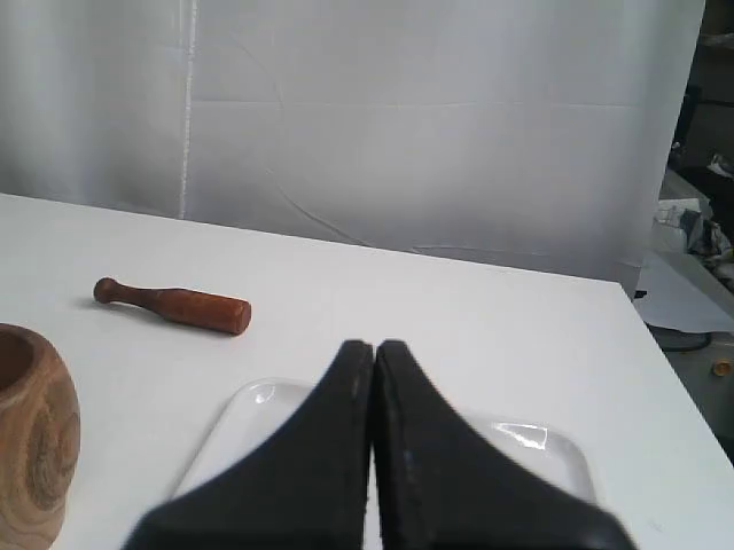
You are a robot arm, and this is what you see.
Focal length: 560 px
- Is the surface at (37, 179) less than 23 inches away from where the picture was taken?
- No.
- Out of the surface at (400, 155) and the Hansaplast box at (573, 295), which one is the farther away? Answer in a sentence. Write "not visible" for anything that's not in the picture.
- not visible
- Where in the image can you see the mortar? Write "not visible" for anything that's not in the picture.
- (29, 435)
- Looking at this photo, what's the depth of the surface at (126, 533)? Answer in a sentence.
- The estimated depth of the surface at (126, 533) from the camera is 13 inches.
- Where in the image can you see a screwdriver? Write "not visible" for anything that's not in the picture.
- not visible
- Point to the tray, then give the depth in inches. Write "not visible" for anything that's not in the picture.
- (258, 406), 17 inches
